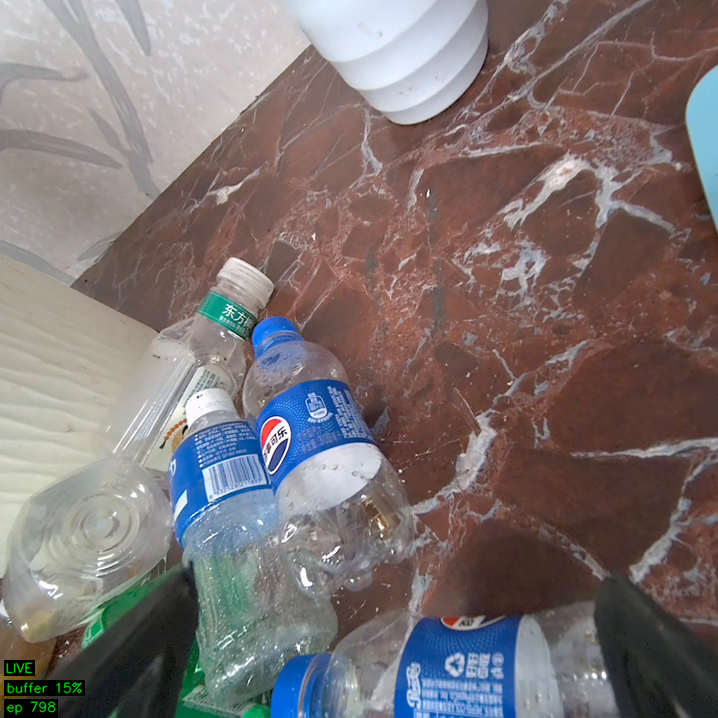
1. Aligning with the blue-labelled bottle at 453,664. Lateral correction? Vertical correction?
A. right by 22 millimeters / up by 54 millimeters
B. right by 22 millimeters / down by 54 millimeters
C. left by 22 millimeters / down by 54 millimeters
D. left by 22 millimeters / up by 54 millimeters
B
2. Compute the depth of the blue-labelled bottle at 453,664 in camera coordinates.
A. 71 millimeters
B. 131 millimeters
B
